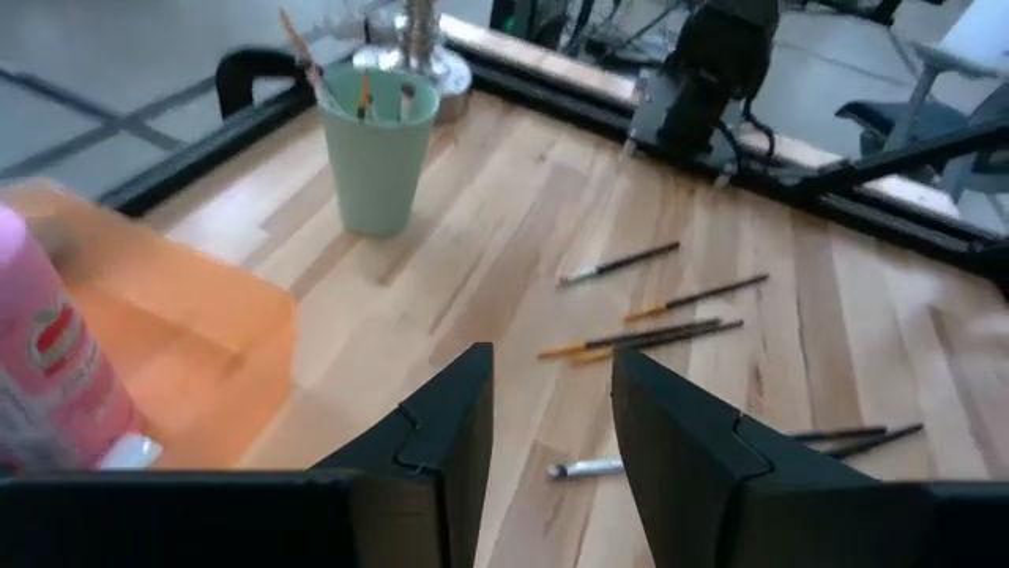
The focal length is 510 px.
If you edit the photo so the pale green cup and the pink bottle at 68,411 trade places, would the pink bottle at 68,411 then be on the left or right of the pale green cup?
=> right
If the pink bottle at 68,411 is pushed straight away from the pale green cup, which way does the pink bottle at 68,411 slide in the image, left or right?
=> left
Which direction should the pale green cup be pushed, toward the camera or away from the camera, so it ends up the same distance from the lens as the pink bottle at 68,411?
=> toward the camera
If pixels are streamed from the bottom row upward, does the pale green cup arrive after the pink bottle at 68,411?
=> yes
In the OpenGL convention, where the camera looks down the negative z axis, which object has the more negative z value, the pale green cup or the pink bottle at 68,411?
=> the pale green cup
